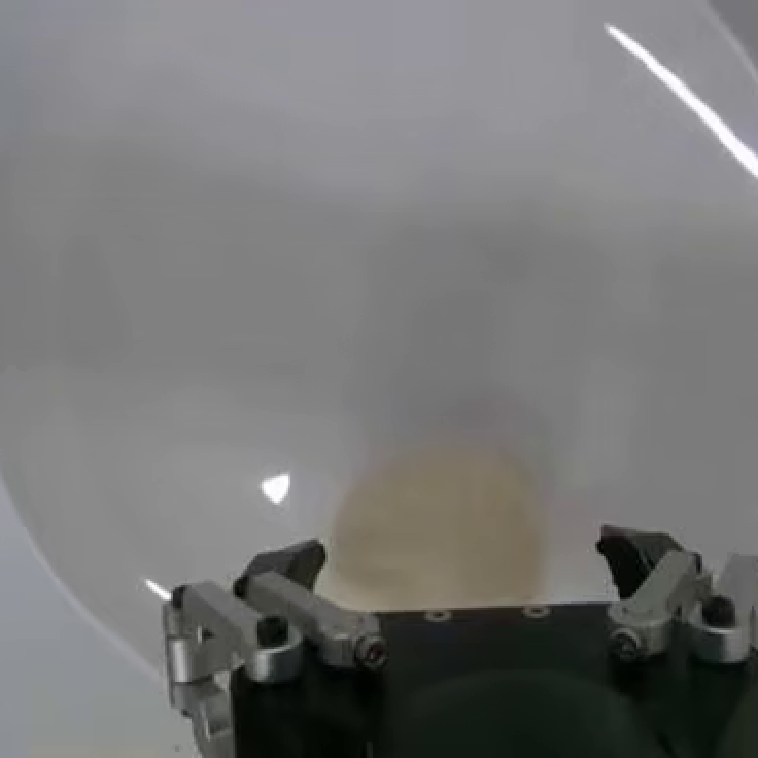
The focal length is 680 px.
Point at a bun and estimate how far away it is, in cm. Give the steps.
Position in the image: (439, 532)
Endpoints: (332, 527), (542, 527)
Apparent size = 542 - 332 = 210 px
Real size ≈ 8.3 cm
Distance = focal length × real size / apparent size = 680 × 8.3 / 210 = 26.9 cm
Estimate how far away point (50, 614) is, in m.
0.25
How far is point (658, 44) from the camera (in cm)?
26.3
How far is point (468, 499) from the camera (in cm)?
26.5
